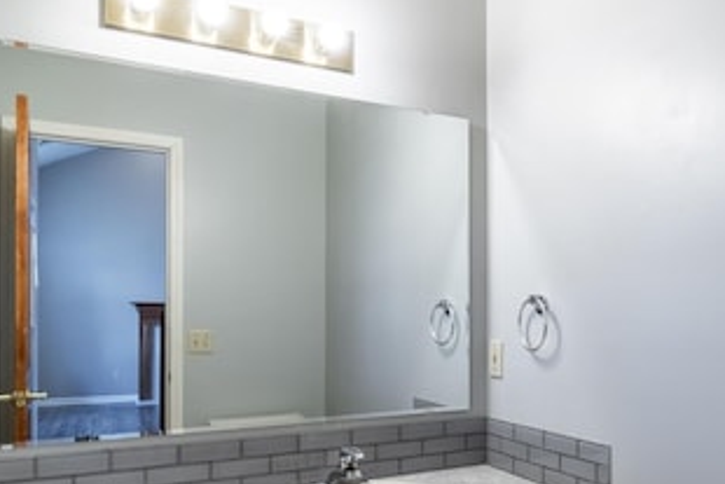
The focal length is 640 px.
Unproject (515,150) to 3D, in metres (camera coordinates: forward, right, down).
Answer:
(2.09, 0.51, -0.30)

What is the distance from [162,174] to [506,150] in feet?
3.44

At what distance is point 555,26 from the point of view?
1.94m

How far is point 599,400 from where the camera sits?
1619 mm

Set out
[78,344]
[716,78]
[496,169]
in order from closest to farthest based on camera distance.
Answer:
[716,78] < [78,344] < [496,169]

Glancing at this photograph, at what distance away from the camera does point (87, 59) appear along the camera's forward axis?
192 centimetres

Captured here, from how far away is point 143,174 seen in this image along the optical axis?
6.45 ft

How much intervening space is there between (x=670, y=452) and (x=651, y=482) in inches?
4.3

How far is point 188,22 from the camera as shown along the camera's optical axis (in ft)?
6.57

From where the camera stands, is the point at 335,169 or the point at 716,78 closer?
the point at 716,78

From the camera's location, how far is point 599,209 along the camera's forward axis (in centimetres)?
167

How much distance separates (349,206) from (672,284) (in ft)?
3.63

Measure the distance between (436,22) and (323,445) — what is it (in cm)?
145

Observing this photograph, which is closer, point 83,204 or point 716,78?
point 716,78

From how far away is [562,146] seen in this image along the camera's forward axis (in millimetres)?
1857

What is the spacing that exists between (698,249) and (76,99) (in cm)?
163

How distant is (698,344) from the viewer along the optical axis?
1.33 metres

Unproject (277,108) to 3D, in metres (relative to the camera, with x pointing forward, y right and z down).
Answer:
(2.09, -0.23, -0.39)

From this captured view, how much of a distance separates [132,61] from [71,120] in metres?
0.22

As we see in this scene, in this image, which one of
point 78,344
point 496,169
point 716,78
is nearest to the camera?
point 716,78

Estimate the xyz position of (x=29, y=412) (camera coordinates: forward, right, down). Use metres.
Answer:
(1.79, -0.83, 0.45)

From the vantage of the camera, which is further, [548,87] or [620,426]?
[548,87]

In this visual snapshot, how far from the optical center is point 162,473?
1.80m
